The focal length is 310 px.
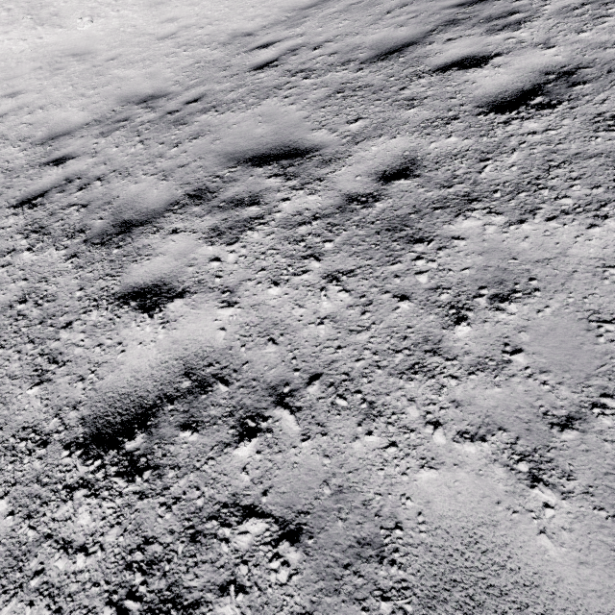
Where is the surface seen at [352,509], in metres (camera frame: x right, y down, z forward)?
(0.19, 0.88, 1.33)

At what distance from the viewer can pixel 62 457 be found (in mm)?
1863

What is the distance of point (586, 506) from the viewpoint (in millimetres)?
1141

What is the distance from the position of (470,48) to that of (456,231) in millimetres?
3039

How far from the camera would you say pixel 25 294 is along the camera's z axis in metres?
2.93

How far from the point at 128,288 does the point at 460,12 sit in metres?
5.58

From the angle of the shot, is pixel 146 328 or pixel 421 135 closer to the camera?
pixel 146 328

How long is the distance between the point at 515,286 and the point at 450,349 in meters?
0.55

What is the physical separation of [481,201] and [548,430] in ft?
5.17

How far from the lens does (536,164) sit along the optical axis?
2.27 meters

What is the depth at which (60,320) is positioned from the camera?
102 inches

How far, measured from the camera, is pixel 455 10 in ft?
14.2

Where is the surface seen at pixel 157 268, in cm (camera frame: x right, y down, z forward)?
(-131, -34, 268)

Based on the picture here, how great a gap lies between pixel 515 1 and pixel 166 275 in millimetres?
5515

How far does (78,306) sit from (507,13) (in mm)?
5882

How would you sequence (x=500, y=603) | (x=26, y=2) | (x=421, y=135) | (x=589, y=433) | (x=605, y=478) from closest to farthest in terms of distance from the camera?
(x=500, y=603), (x=605, y=478), (x=589, y=433), (x=421, y=135), (x=26, y=2)

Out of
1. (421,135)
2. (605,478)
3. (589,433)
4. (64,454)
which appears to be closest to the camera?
(605,478)

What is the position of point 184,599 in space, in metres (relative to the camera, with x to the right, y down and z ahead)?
(-0.52, 1.24, 1.31)

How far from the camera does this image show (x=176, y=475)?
1.63 meters

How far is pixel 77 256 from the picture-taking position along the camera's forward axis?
3094 millimetres

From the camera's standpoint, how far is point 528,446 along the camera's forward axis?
129 centimetres

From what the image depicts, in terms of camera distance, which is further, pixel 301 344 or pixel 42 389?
pixel 42 389
